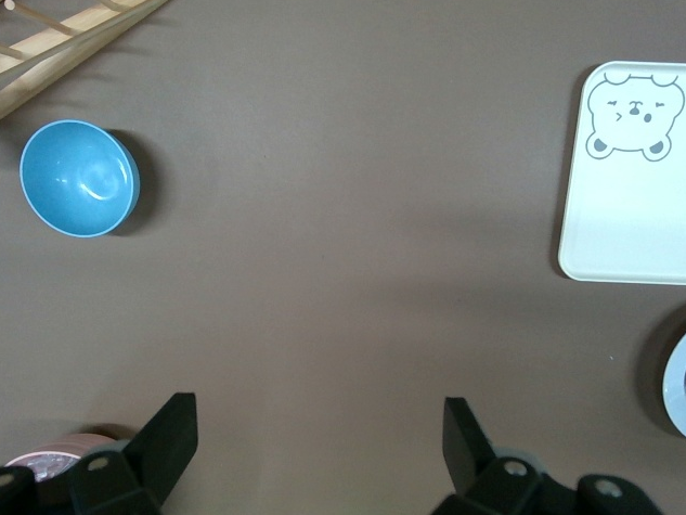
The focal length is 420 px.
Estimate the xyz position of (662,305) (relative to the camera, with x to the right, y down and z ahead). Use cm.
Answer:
(42.9, 6.4, 55.3)

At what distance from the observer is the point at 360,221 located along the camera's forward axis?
54.5 cm

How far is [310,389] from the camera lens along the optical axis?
1.936ft

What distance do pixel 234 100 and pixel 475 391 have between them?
19.79 inches

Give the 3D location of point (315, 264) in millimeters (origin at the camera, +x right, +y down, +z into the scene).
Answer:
(-36, 9, 557)

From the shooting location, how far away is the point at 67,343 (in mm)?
588

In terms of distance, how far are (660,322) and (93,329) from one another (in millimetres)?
776

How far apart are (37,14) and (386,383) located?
0.573m

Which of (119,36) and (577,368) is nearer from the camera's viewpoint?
(119,36)

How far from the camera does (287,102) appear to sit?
0.520 metres

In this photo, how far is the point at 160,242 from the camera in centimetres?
55.7

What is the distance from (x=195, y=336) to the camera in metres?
0.580

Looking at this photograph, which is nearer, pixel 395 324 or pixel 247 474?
pixel 395 324

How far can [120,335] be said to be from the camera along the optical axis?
0.583 m

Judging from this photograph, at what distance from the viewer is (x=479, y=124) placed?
518 millimetres

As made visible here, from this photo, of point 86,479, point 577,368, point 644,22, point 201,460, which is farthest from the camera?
point 201,460

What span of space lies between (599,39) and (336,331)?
19.08 inches
